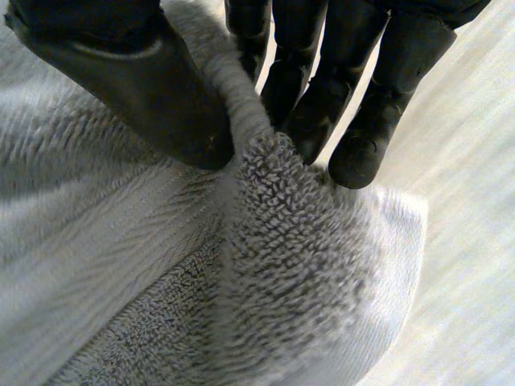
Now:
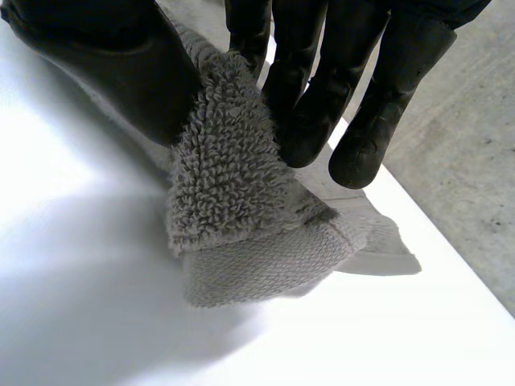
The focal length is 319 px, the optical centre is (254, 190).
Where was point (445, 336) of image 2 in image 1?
out of view
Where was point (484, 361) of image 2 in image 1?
out of view
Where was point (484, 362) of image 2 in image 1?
out of view
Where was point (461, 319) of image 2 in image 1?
out of view
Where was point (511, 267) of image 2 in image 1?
out of view
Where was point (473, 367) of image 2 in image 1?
out of view
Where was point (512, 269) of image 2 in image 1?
out of view
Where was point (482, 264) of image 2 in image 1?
out of view
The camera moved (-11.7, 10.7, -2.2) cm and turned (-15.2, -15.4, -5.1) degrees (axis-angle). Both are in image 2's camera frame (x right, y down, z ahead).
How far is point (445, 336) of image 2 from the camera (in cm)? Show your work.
Same point in image 1: out of view, so can't triangulate
Estimated depth: about 35.8 cm
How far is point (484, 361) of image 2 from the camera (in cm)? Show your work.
Same point in image 1: out of view, so can't triangulate
Estimated depth: about 37.1 cm
